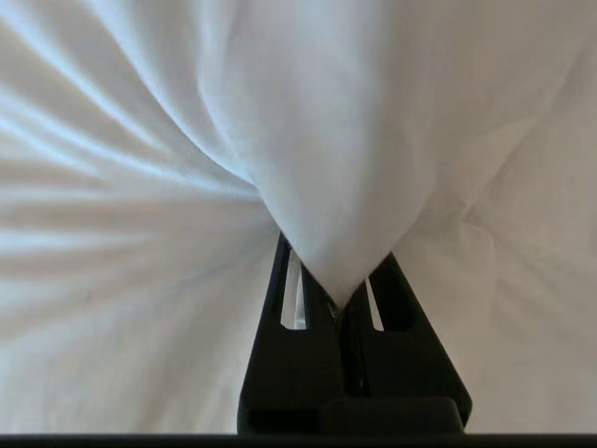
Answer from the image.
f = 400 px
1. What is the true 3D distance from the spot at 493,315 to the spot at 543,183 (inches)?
about 2.8 inches
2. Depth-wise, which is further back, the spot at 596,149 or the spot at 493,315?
the spot at 493,315
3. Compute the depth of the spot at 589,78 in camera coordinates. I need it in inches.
about 6.5 inches
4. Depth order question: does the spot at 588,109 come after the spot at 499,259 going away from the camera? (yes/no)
no
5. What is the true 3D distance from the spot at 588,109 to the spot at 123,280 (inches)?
about 8.5 inches
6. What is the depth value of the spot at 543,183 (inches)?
about 7.2 inches
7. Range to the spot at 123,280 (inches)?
about 7.1 inches
